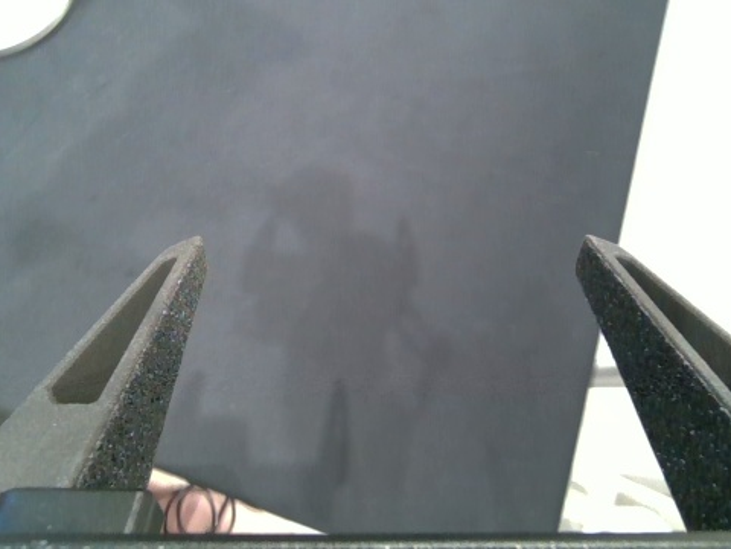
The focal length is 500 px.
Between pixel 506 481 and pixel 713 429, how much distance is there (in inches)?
13.31

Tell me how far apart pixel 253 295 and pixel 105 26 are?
0.748 feet

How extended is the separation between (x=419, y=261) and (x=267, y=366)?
0.144 metres

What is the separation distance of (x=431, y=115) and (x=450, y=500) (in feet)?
1.020

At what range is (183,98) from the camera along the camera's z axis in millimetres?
364

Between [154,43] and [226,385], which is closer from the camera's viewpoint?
[226,385]

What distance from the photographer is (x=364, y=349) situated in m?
0.369

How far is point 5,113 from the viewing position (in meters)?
0.324

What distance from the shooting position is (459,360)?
0.391 meters

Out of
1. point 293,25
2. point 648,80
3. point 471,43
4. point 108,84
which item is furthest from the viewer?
point 648,80

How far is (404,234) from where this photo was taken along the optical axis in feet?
1.304

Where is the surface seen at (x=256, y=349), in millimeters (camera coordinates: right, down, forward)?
(-77, 53, 345)

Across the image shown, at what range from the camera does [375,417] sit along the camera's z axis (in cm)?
36.2

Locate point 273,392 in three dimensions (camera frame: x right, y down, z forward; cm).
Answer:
(-6.5, 8.2, 34.3)

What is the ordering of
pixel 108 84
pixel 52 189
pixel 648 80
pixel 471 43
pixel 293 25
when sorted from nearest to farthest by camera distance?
pixel 52 189
pixel 108 84
pixel 293 25
pixel 471 43
pixel 648 80

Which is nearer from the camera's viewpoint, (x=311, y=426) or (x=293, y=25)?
(x=311, y=426)

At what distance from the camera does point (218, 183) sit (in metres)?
0.359

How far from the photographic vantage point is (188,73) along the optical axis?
1.211ft

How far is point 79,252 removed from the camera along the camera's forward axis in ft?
1.052

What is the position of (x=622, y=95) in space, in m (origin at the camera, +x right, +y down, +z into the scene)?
(0.254, -0.178, 0.499)

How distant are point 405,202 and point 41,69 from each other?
0.282 meters

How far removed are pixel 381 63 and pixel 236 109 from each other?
133 millimetres
